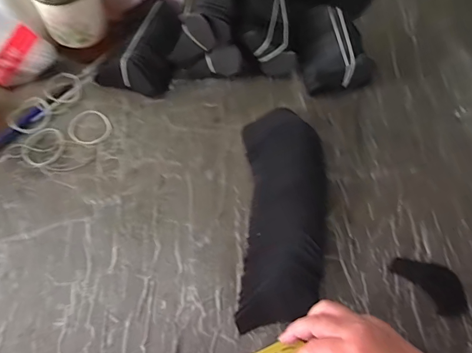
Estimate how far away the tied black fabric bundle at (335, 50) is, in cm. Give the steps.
Edges: (329, 5), (329, 93)
Actual size: about 13.0 cm
Size in the image = 93 - 5 = 88 px
Focal length: about 380 px
Depth = focal length * actual size / size in the image = 380 * 13.0 / 88 = 56.1 cm
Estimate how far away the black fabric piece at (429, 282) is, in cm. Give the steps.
Edges: (396, 257), (462, 315)
Actual size: about 10.0 cm
Size in the image = sqrt((462 - 396)^2 + (315 - 257)^2) = 88 px
Depth = focal length * actual size / size in the image = 380 * 10.0 / 88 = 43.2 cm
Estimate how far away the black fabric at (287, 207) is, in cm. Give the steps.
Edges: (287, 108), (279, 323)
Actual size: about 25.5 cm
Size in the image = sqrt((287 - 279)^2 + (323 - 108)^2) = 215 px
Depth = focal length * actual size / size in the image = 380 * 25.5 / 215 = 45.1 cm
